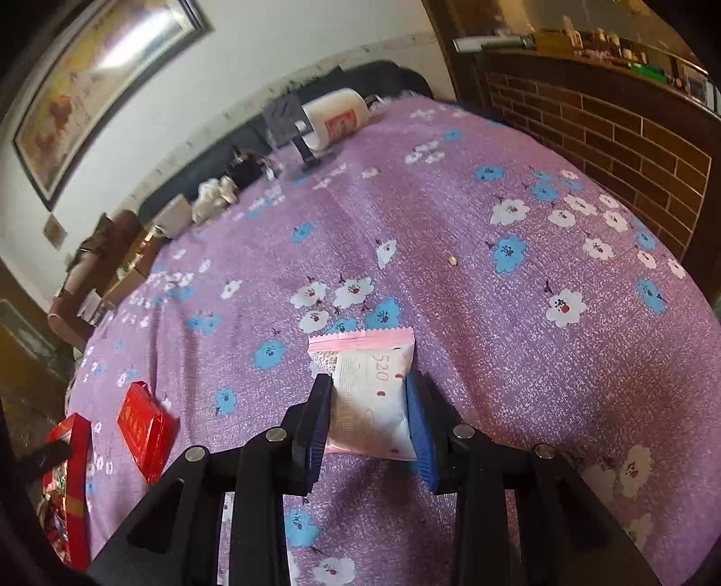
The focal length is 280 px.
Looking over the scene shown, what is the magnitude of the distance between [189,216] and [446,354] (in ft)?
1.86

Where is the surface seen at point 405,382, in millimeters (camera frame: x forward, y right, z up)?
(110, 15, -29)

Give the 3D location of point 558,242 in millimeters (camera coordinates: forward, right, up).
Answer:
(122, 104, 37)

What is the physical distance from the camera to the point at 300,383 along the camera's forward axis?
150 mm

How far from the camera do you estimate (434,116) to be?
1.044 ft

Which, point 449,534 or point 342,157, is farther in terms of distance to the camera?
point 342,157

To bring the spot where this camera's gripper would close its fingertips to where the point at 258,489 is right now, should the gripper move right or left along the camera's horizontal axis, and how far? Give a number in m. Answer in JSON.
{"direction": "left", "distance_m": 0.026}

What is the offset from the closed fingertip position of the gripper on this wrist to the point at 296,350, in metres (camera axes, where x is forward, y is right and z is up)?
(0.037, -0.045, 0.012)

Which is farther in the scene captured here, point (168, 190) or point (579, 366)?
point (168, 190)

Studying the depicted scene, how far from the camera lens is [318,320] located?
17.5cm

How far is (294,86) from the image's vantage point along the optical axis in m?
1.12

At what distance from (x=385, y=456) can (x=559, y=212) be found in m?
0.17

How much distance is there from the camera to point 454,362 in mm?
121

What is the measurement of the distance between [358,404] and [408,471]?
0.04m

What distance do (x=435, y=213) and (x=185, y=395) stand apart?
9.23 inches

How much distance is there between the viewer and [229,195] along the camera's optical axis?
0.41 m

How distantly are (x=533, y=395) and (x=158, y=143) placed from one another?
2034 mm

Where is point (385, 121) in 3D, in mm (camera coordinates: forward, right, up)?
(384, 30, 313)

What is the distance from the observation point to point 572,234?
121 millimetres

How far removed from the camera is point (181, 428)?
160 mm

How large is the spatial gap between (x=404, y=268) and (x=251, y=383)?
12.1cm

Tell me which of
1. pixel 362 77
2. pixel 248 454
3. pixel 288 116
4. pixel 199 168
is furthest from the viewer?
pixel 199 168

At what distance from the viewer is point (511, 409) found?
100 millimetres

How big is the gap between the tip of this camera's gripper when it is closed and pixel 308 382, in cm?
3.9

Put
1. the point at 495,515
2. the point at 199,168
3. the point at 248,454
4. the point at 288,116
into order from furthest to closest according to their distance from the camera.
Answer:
the point at 199,168, the point at 288,116, the point at 248,454, the point at 495,515

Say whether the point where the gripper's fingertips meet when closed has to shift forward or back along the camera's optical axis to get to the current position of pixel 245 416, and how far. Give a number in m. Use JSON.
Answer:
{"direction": "forward", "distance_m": 0.020}
